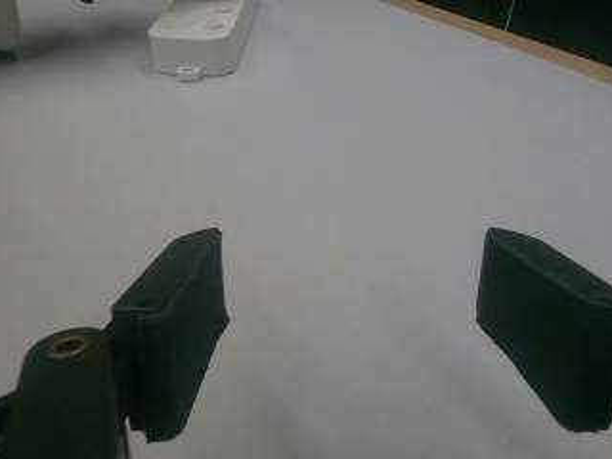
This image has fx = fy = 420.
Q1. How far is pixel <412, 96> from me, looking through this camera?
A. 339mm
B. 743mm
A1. A

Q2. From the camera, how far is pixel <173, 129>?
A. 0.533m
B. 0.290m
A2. B

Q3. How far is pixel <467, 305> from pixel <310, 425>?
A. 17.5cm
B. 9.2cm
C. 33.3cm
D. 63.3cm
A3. B

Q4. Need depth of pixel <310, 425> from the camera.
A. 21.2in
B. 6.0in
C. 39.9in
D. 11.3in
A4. B

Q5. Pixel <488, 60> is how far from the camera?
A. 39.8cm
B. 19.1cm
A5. A

